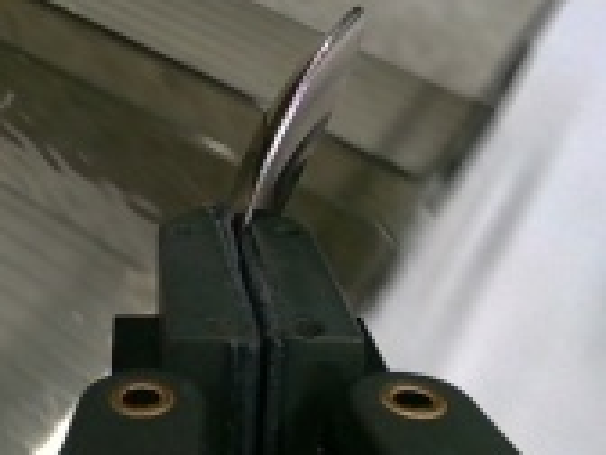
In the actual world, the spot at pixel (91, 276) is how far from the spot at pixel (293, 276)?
19.8 centimetres
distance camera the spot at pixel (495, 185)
35.1 centimetres
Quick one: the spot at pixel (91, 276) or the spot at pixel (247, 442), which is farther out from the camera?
the spot at pixel (91, 276)
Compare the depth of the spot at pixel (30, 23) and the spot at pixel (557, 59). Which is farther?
the spot at pixel (557, 59)
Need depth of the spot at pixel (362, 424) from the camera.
7.2 centimetres
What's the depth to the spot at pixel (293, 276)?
9.6 centimetres
